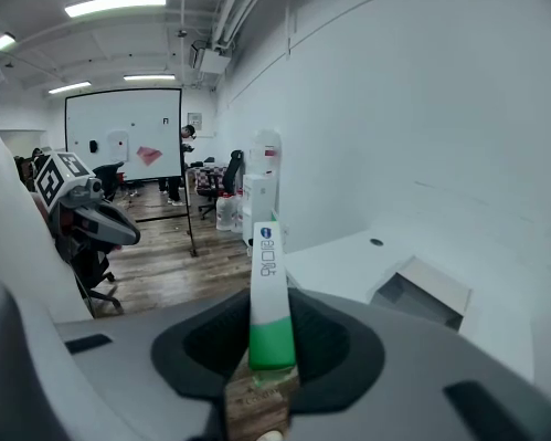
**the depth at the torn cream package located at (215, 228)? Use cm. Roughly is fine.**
not found

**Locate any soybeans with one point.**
not in the image

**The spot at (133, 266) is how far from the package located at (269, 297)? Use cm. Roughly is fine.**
194

